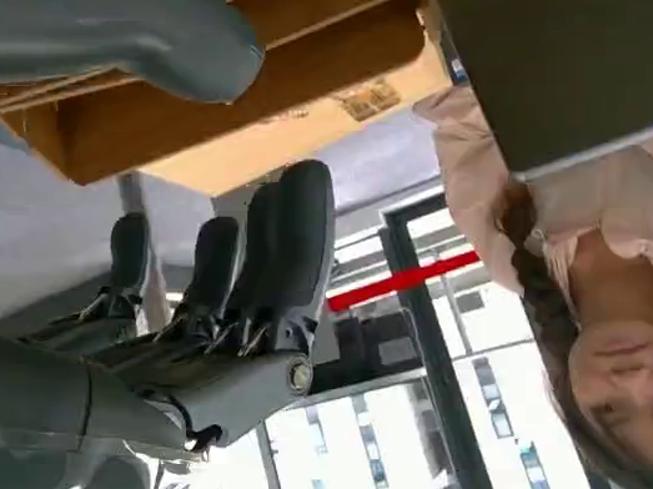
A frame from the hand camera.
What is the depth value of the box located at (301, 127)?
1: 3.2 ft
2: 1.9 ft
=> 2
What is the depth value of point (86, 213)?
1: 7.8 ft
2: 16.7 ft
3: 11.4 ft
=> 1
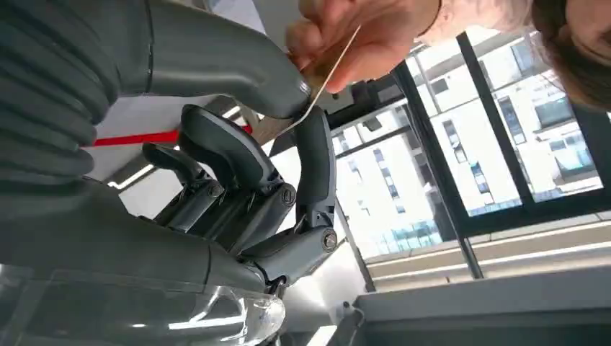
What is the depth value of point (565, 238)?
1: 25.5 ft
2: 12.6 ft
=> 2
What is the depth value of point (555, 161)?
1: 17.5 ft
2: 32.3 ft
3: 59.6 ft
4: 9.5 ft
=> 4
